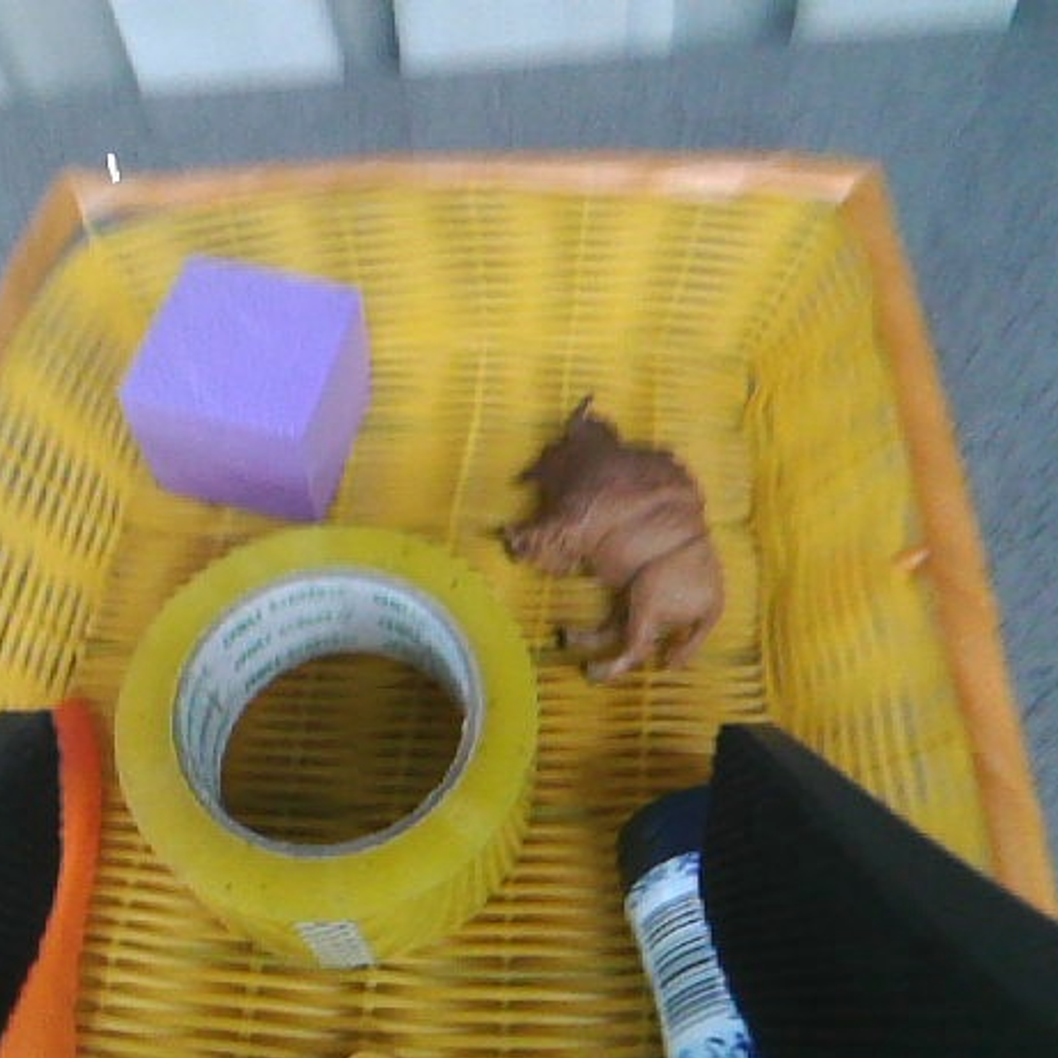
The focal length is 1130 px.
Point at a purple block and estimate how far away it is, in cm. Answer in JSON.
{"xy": [244, 395], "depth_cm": 34.1}
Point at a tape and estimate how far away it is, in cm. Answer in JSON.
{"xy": [306, 595], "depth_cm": 32.6}
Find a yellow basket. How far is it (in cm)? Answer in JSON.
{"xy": [728, 297], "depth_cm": 39.4}
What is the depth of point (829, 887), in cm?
8.9
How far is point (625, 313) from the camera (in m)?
0.404
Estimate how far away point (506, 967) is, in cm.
30.2
